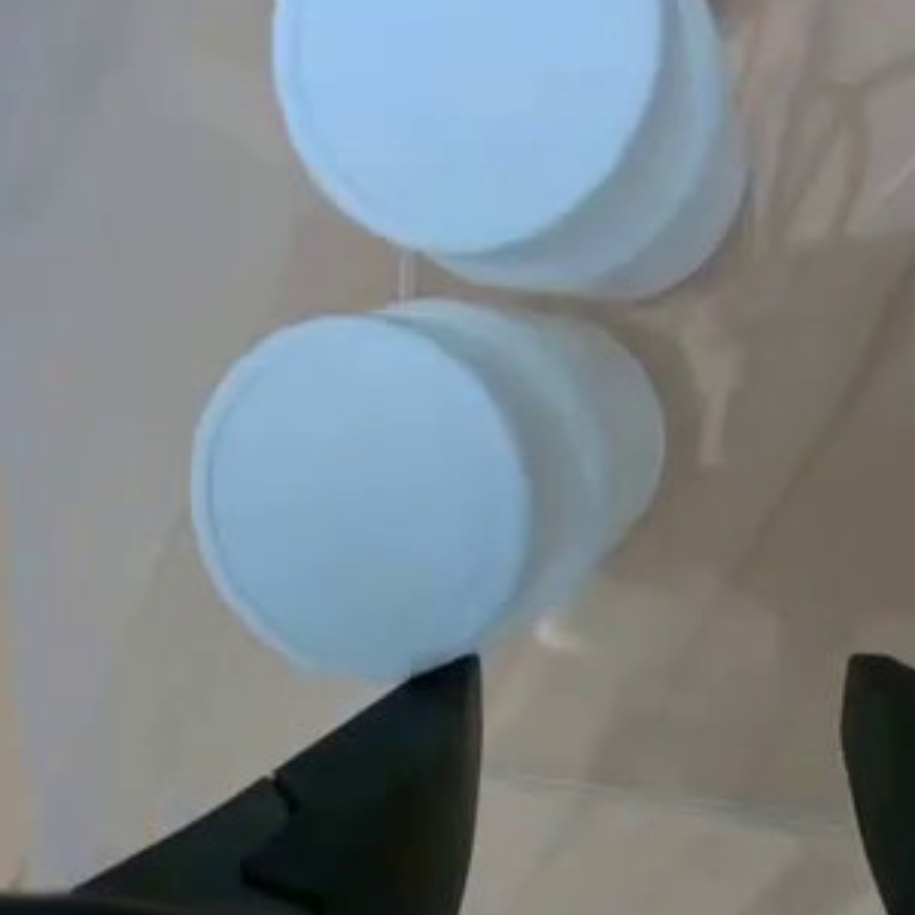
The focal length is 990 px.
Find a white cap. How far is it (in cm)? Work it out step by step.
Pixel: (360, 454)
Endpoints: (361, 317), (361, 676)
Size in pixels = 676 - 317 = 359 px
True size ≈ 3.6 cm
Distance from the camera = focal length × true size / size in pixels = 990 × 3.6 / 359 = 9.9 cm
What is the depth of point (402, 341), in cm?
9.6
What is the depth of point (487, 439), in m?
0.095
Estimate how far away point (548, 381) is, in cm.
11.1
